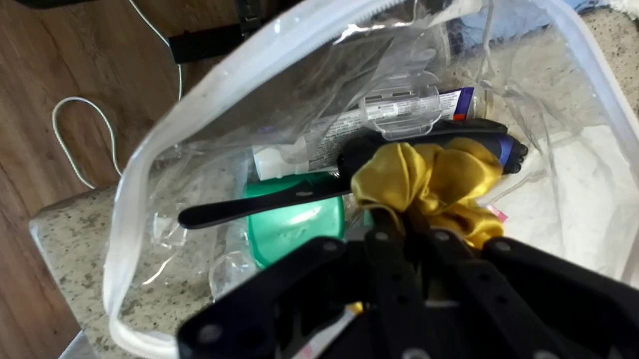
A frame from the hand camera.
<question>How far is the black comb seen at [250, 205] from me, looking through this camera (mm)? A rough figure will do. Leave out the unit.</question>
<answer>241</answer>
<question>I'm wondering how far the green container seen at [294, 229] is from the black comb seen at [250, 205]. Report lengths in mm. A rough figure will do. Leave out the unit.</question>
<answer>58</answer>
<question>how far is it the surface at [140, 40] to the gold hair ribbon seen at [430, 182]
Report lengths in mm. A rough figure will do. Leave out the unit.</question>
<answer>1096</answer>
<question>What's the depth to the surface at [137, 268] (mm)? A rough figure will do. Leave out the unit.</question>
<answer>211</answer>
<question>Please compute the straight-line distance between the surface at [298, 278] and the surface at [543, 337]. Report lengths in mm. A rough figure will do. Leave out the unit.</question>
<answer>59</answer>
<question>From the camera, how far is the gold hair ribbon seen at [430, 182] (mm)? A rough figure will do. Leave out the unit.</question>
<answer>159</answer>
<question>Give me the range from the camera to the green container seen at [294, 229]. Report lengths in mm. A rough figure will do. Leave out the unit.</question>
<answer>287</answer>
